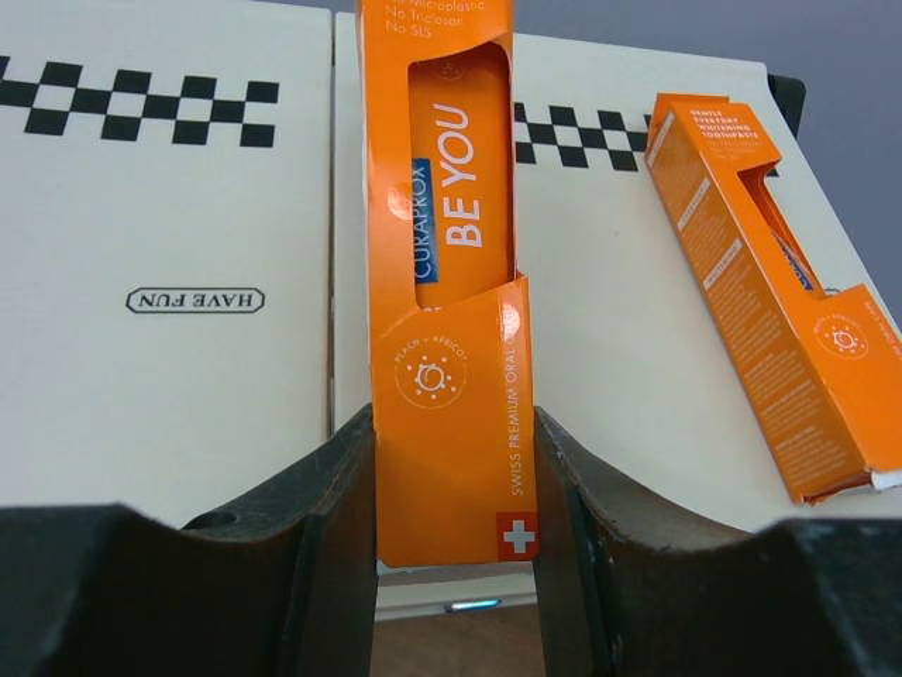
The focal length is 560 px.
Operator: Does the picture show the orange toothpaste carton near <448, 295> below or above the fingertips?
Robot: In the picture, the orange toothpaste carton near <448, 295> is above the fingertips.
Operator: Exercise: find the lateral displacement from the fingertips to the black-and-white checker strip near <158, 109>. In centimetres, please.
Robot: It's 11.5 centimetres left.
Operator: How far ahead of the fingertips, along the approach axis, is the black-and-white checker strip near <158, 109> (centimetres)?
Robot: About 12.2 centimetres.
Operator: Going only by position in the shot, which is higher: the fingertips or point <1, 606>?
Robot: The fingertips are higher in the shot.
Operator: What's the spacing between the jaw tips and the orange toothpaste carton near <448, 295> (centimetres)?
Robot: Around 3.5 centimetres to the orange toothpaste carton near <448, 295>.
